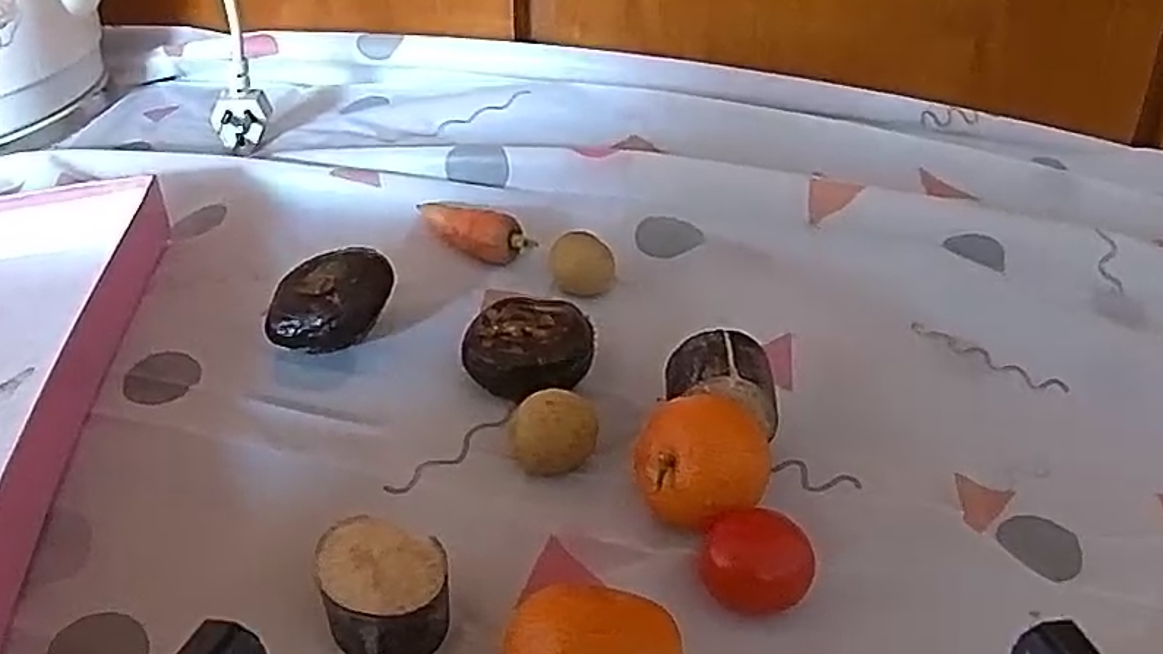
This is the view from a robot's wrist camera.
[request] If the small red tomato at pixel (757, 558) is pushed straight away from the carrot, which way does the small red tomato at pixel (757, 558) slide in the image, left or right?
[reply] right
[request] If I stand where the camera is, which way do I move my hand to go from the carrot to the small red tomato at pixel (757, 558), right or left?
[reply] right
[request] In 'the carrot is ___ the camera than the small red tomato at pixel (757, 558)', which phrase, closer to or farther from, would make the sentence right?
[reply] farther from
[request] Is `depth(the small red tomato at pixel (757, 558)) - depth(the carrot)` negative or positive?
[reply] negative
